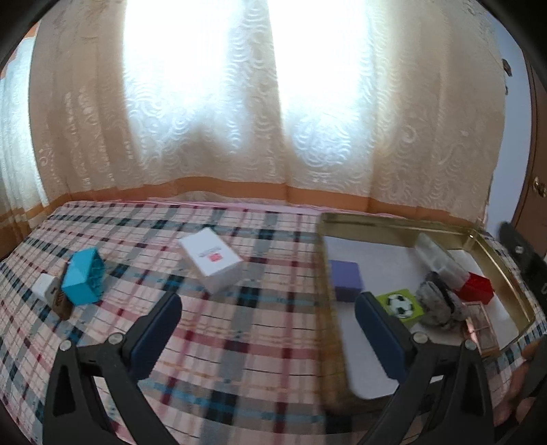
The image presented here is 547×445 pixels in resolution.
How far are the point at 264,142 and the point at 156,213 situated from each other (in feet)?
0.713

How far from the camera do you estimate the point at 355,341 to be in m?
0.148

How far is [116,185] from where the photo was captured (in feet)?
1.183

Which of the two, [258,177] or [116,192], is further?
[116,192]

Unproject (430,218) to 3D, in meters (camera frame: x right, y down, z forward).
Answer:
(0.328, -0.032, 0.327)

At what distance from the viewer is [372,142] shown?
265 mm

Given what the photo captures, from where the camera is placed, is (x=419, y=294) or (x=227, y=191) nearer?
(x=419, y=294)

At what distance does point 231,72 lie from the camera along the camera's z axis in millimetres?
228

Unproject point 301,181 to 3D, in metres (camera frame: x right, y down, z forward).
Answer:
(0.055, -0.086, 0.330)

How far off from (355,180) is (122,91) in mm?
426

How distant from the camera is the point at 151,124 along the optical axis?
0.921 ft

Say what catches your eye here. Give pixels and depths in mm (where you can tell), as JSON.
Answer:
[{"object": "blue brick", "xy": [83, 277]}, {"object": "purple block", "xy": [346, 279], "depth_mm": 181}, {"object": "red brick", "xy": [477, 286]}, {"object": "gold tray", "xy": [502, 274]}, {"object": "white box", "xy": [212, 262], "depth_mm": 197}, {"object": "plaid cloth", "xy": [239, 349], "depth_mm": 149}]

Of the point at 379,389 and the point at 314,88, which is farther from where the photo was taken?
the point at 314,88

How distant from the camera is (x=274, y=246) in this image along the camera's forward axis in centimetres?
26.1

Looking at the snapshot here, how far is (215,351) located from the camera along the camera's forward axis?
14.6 cm

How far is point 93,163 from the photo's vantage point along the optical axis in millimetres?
329

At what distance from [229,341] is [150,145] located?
33.5 cm

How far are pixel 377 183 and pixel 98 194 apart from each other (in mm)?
600
